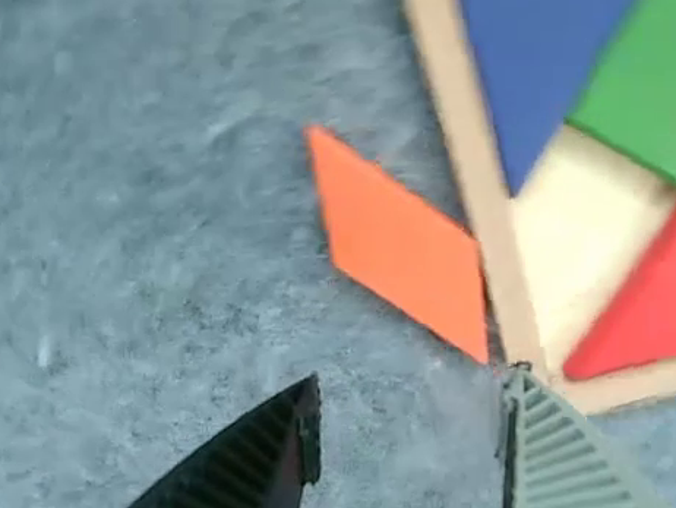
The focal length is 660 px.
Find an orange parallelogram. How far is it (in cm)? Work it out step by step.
Pixel: (401, 243)
Opposite edges: (365, 287), (427, 202)
Size in the image = √((427 - 365)² + (287 - 202)²) = 105 px
Physical size ≈ 2.6 cm
Distance from the camera = focal length × physical size / size in the image = 660 × 2.6 / 105 = 16.3 cm
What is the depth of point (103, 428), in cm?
19.3
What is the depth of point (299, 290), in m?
0.18
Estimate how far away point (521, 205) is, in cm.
16.1
